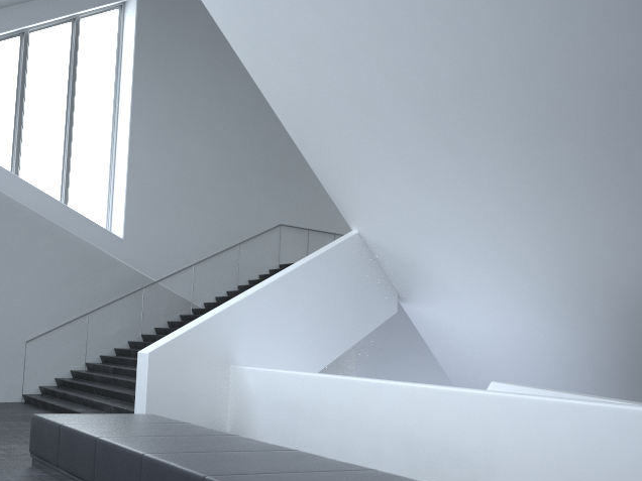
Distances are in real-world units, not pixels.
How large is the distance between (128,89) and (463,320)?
962 cm

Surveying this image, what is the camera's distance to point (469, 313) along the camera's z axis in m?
16.7

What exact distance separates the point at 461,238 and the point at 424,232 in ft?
3.42

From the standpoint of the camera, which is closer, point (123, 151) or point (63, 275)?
point (63, 275)

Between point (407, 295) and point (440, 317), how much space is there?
34.5 inches

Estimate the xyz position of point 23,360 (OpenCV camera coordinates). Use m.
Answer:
(-6.25, 2.53, 18.43)

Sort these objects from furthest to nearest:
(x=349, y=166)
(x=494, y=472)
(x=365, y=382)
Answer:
(x=349, y=166)
(x=365, y=382)
(x=494, y=472)

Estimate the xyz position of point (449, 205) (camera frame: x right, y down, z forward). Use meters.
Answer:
(1.92, -0.53, 13.67)

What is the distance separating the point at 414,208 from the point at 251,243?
9472 mm

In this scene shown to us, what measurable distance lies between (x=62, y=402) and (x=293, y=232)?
9.70 meters

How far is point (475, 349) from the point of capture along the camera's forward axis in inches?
714

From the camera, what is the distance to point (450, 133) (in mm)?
11893

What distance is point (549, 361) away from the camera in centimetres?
1578

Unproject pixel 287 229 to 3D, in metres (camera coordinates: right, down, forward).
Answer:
(-0.94, -0.31, 24.62)

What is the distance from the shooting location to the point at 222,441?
822 cm

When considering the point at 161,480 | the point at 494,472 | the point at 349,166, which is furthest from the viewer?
the point at 349,166

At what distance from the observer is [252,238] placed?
77.5 feet

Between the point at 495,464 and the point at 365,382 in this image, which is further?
the point at 365,382

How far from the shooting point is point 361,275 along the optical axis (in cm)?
1773

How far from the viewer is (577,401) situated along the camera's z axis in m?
8.31

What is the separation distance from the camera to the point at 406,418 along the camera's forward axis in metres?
10.3

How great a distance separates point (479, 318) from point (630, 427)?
28.8 ft

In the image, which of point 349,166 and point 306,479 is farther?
point 349,166
